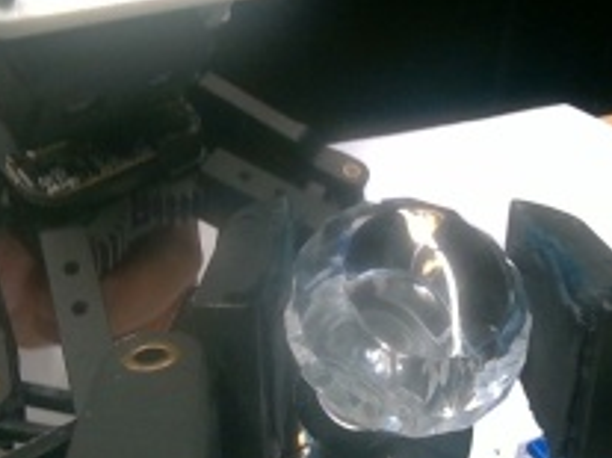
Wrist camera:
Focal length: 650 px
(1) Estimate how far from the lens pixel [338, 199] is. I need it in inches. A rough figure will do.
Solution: Estimated at 8 inches.
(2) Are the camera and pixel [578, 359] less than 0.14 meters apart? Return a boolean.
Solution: True
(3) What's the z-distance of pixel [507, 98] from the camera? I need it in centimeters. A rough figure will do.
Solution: It's 123 centimeters away.
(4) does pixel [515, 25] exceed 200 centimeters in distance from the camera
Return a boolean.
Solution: False
